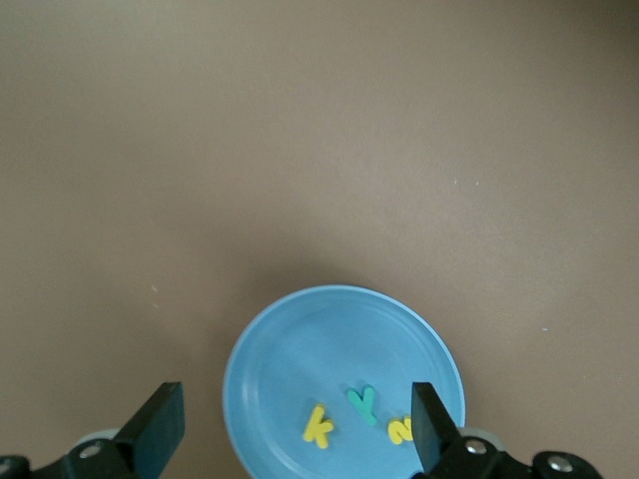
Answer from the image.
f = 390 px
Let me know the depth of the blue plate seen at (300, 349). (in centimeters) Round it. 34 cm
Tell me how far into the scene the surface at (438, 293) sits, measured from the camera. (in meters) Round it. 0.33 m
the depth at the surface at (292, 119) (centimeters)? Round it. 34 cm
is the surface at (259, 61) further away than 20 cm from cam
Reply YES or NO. YES
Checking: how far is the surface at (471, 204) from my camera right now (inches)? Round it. 13 in
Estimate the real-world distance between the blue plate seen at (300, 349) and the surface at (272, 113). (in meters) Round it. 0.21 m
